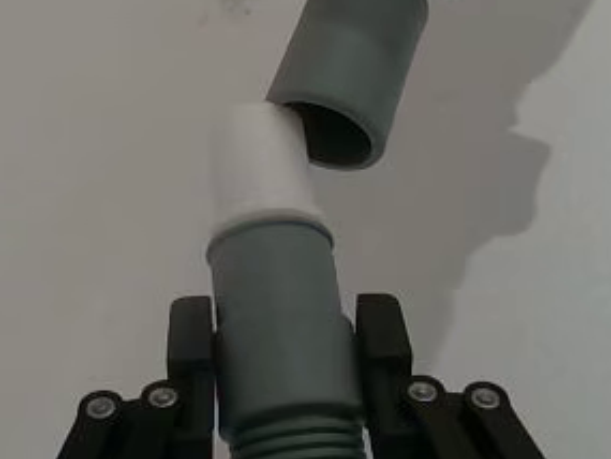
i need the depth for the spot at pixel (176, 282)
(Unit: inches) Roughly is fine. Around 9 in.
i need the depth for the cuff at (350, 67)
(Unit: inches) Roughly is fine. Around 7 in.
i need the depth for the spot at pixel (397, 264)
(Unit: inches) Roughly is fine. Around 9 in.
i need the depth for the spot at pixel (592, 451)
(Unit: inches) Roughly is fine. Around 8 in.
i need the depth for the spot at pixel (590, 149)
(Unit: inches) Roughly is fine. Around 10 in.
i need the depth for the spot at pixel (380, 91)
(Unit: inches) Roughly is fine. Around 7 in.
